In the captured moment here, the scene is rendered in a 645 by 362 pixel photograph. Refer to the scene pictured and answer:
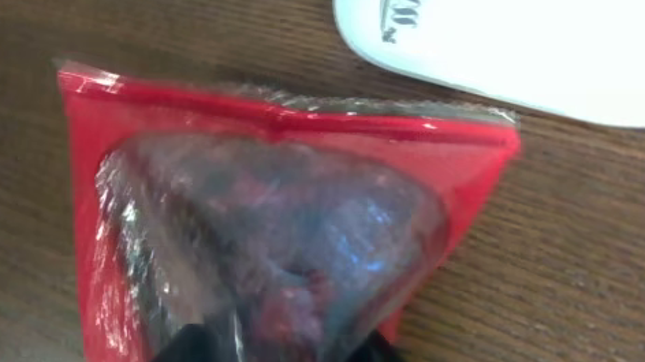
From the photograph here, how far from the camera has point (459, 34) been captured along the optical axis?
0.112 meters

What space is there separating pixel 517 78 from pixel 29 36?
168 mm

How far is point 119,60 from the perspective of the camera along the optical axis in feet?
0.492

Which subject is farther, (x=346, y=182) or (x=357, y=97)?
(x=357, y=97)

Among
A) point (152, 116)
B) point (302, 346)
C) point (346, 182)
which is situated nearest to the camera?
point (302, 346)

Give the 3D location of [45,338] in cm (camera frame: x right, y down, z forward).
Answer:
(-8.6, 4.9, 12.9)

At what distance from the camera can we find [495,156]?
0.126 meters

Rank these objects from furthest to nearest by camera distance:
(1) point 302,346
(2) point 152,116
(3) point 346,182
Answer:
(2) point 152,116 > (3) point 346,182 > (1) point 302,346

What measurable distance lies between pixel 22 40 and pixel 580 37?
179mm

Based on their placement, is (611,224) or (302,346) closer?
(302,346)

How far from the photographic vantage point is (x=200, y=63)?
0.146 m

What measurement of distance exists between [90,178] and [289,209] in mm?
73

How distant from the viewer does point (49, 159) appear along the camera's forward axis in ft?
0.471

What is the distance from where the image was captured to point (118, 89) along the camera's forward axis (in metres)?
0.143

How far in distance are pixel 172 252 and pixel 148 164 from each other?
0.027 metres

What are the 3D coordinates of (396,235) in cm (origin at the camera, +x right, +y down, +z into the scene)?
(1.7, 1.3, 10.8)

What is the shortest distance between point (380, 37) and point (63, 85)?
11.1cm

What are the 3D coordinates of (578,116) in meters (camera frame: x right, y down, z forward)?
(0.069, -0.017, 0.128)

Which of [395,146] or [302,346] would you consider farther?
[395,146]

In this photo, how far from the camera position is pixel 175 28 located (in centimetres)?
15.1

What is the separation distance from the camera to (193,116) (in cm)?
12.9

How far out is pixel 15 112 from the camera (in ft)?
0.491

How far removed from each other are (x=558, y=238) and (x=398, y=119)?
52 mm
